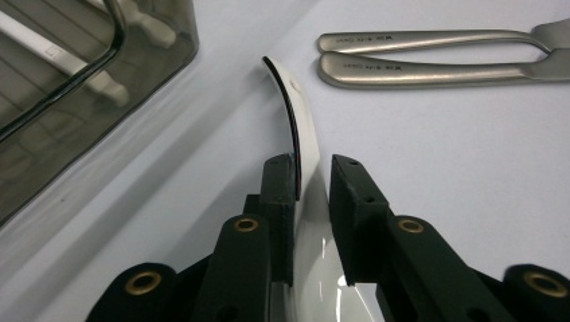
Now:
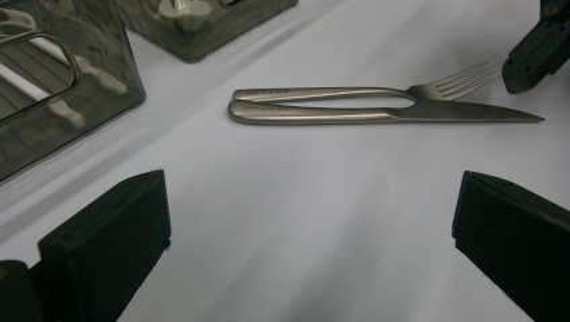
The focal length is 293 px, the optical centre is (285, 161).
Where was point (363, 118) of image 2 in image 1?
[491, 80]
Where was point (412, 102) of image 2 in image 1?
[542, 52]
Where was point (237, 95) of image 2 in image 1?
[325, 44]
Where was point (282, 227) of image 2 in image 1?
hidden
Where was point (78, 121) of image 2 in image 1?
[120, 95]
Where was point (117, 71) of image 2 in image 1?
[172, 15]
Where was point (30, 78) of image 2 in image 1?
[19, 14]
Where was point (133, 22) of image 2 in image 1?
out of view
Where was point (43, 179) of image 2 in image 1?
[90, 184]
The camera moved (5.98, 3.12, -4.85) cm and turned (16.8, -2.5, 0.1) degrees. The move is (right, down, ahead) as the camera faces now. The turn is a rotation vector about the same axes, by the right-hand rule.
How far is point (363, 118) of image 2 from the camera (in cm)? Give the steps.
Same point in image 1: (491, 80)
Lens distortion: small
Corrected for the turn = (491, 80) rotated by (-16.8, 2.5, -0.1) degrees = (503, 166)
Parallax in x = 503 - 363 = 140 px
Pixels from centre = 503 - 285 = 218 px
Depth = (focal length * move right - pixels from centre * move ahead) / parallax = (293 * 5.98 - 218 * (-4.85)) / 140 = (1752.14 - (-1057.3)) / 140 = 2809.44 / 140 = 20.1 cm
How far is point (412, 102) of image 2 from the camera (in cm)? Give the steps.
Same point in image 1: (542, 52)
Lens distortion: small
Corrected for the turn = (542, 52) rotated by (-16.8, 2.5, -0.1) degrees = (548, 140)
Parallax in x = 548 - 412 = 136 px
Pixels from centre = 548 - 285 = 263 px
Depth = (focal length * move right - pixels from centre * move ahead) / parallax = (293 * 5.98 - 263 * (-4.85)) / 136 = (1752.14 - (-1275.55)) / 136 = 3027.69 / 136 = 22.3 cm
